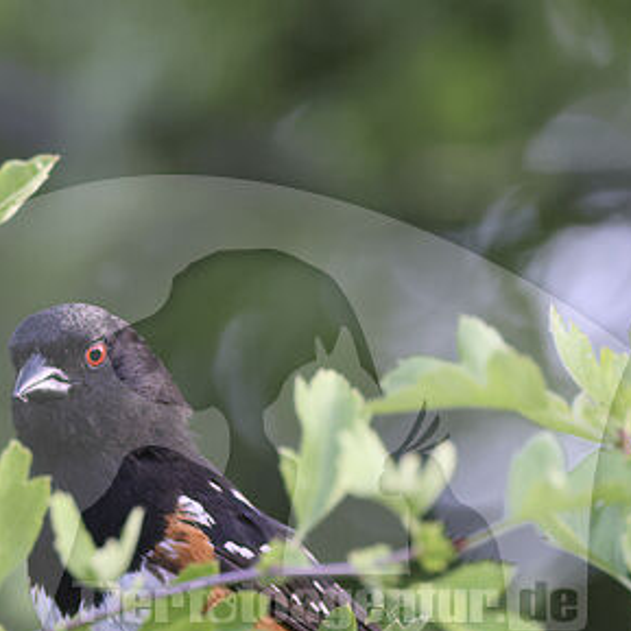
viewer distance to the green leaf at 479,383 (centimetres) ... 45.2
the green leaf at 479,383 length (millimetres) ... 51
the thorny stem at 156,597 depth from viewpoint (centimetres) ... 47.6
